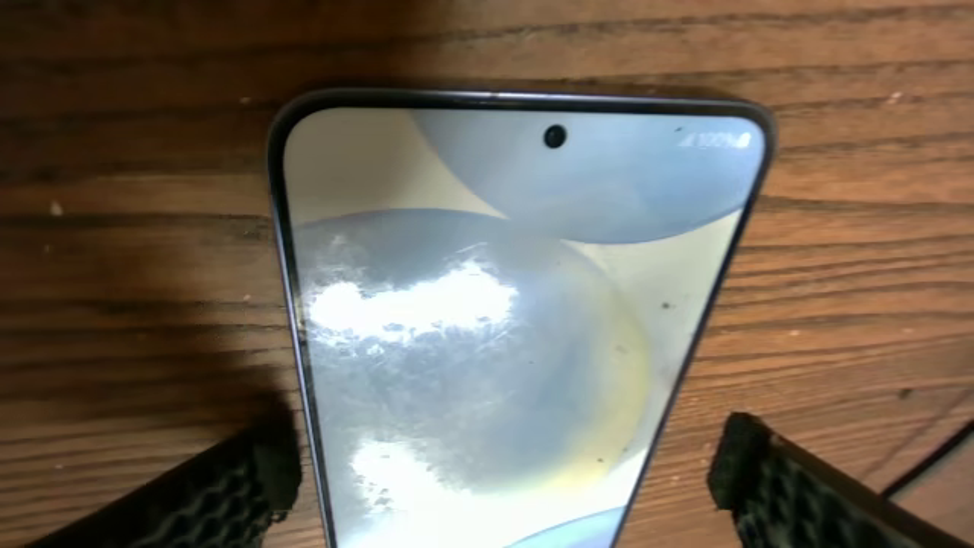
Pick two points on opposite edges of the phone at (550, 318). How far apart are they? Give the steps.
Physical size ≈ 7.8 cm
Opposite edges: (291, 318), (705, 318)
Size in pixels = 705 - 291 = 414 px
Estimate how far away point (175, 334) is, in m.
0.08
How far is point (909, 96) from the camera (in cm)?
8.6
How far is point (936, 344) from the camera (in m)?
0.14
